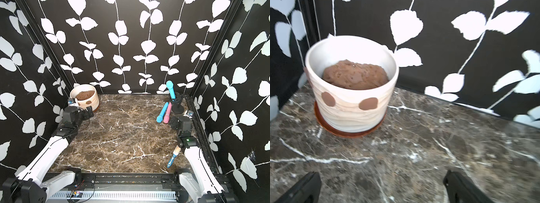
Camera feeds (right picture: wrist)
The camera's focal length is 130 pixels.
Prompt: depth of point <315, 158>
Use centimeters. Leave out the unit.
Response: 28.4

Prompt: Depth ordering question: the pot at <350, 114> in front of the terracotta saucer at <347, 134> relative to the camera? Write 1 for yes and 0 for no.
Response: 1

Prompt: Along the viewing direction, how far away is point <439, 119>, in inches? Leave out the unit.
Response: 19.4

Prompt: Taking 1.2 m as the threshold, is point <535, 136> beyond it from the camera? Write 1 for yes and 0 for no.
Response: 0

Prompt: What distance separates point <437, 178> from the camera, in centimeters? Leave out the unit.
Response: 35.9

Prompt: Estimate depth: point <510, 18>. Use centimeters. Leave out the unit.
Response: 39.5

